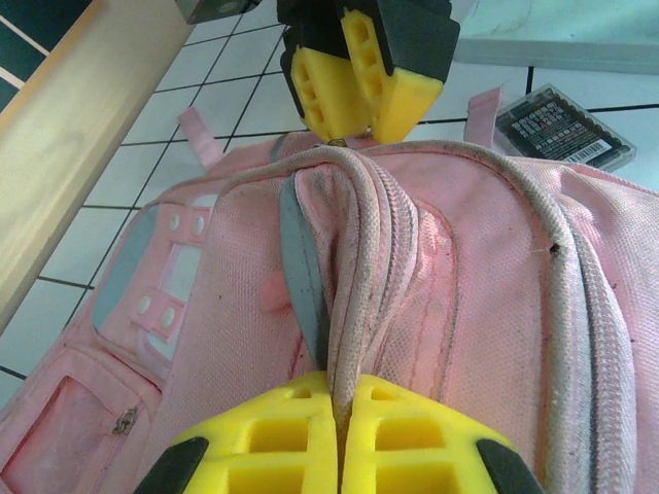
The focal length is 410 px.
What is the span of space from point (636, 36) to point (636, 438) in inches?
12.45

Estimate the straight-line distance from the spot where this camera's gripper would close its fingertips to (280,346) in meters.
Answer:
0.031

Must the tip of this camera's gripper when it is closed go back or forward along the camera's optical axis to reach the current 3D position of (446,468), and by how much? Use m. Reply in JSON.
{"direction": "back", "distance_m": 0.035}

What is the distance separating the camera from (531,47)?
324 mm

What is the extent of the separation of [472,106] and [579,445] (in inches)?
12.38

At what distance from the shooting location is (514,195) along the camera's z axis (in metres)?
0.108

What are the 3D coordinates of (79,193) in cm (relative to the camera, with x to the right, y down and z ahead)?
(-32.6, -7.3, 53.1)

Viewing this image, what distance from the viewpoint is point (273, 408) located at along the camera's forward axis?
75 mm

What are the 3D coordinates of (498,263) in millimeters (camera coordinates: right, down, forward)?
(42, 4, 99)

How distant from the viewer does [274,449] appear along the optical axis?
72 mm

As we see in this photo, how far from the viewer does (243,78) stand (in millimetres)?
512

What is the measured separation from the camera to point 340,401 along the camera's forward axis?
81 mm

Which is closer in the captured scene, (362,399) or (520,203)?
(362,399)

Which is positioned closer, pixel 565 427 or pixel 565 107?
pixel 565 427

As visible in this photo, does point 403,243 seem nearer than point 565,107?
Yes

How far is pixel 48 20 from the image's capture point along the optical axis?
50.2 centimetres

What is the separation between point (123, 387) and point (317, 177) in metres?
0.205

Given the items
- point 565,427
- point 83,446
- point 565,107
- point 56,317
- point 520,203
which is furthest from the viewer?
point 56,317

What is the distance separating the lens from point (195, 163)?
461 millimetres

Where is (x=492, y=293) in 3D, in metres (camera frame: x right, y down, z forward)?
(0.039, 0.011, 0.096)

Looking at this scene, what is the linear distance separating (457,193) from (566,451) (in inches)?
2.69

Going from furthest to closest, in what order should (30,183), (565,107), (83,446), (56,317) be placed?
(30,183) > (56,317) > (565,107) > (83,446)

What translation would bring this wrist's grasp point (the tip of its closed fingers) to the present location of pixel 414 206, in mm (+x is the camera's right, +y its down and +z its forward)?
(19, -44, 3)

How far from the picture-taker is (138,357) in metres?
0.243

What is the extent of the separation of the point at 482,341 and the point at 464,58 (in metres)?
0.348

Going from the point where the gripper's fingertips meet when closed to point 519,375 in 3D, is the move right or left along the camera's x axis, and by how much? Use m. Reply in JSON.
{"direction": "right", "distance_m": 0.039}
